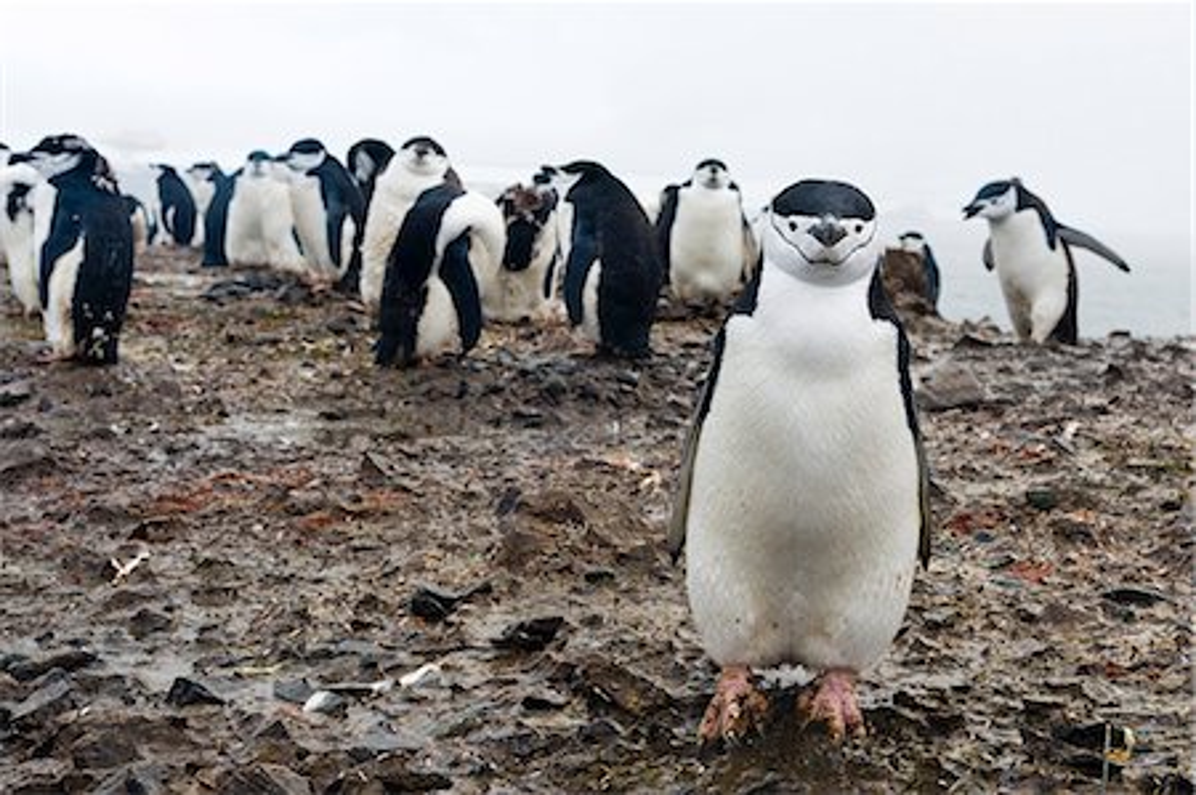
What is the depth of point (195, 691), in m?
3.217
